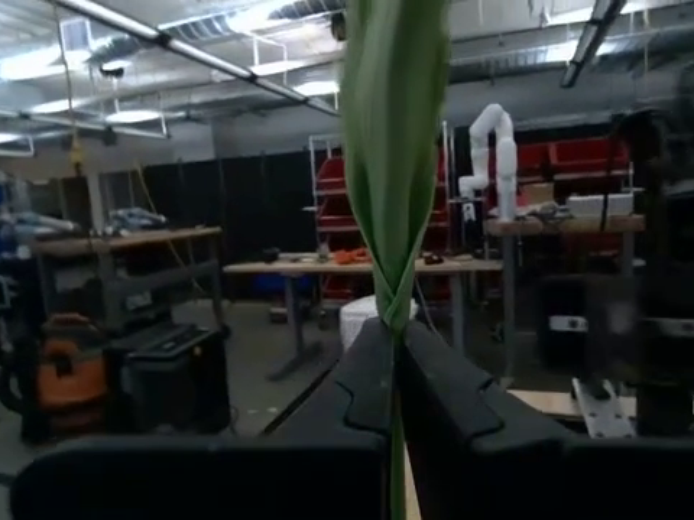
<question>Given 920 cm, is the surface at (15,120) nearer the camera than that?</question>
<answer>yes</answer>
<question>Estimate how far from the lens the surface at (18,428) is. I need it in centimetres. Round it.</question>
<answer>255 cm</answer>
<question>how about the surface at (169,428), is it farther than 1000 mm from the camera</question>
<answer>yes</answer>
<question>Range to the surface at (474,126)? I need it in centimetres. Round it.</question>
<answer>236 cm</answer>
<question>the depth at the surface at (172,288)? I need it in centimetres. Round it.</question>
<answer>382 cm</answer>
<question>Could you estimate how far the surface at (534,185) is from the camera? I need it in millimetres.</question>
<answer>2561 mm</answer>
